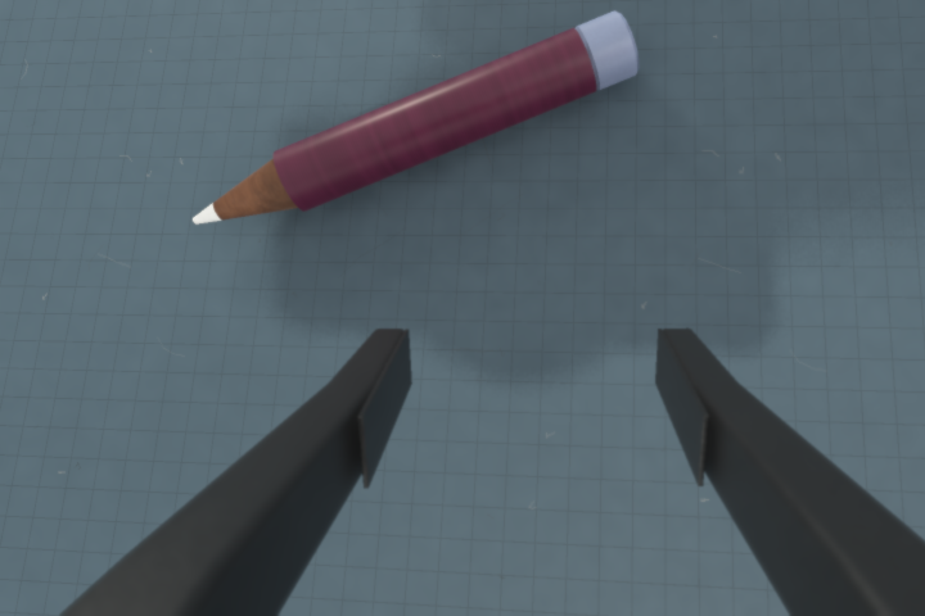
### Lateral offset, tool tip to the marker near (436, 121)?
1.0 inches to the left

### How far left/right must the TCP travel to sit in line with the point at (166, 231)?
4.3 inches to the left

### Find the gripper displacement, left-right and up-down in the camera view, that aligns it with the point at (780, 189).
2.7 inches to the right, 1.0 inches up

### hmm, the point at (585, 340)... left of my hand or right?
right

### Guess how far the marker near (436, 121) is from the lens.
7.3 inches

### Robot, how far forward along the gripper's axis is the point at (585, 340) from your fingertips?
1.8 inches

